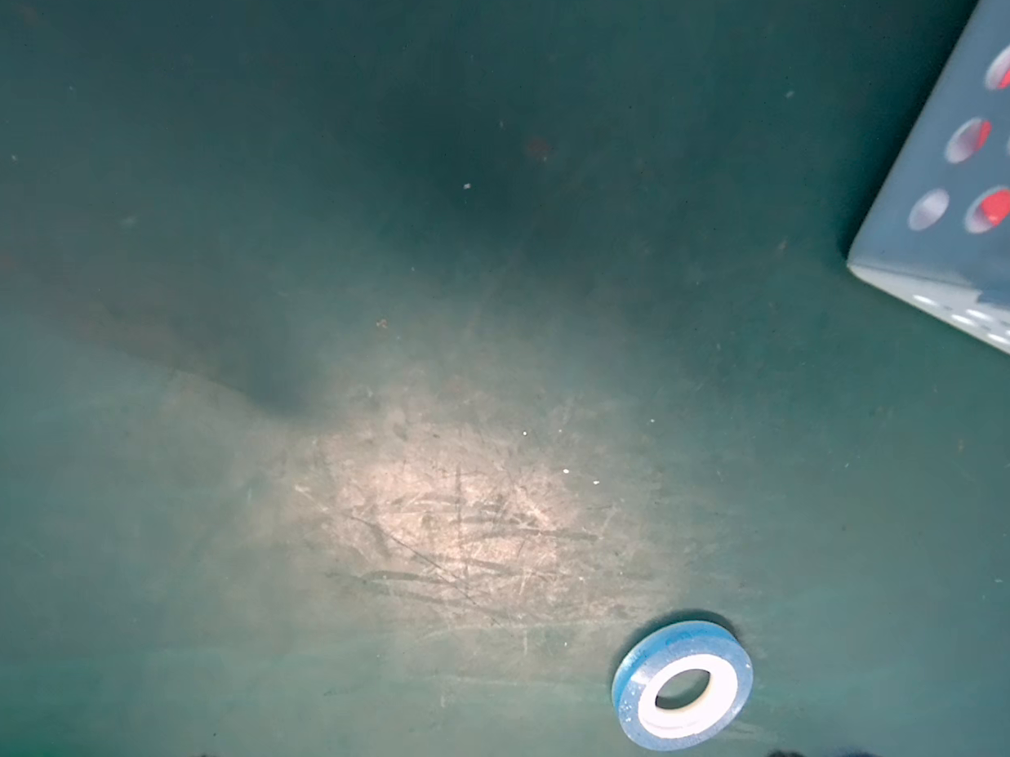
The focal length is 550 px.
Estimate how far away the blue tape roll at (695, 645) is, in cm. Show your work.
Real span ≈ 5.4 cm
Opposite edges: (619, 721), (743, 650)
Span in pixels = √((743 - 619)² + (721 - 650)²) = 143 px
Distance from the camera = focal length × real span / span in pixels = 550 × 5.4 / 143 = 20.8 cm
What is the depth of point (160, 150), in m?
0.12
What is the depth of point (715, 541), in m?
0.19
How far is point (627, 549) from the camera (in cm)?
18.7
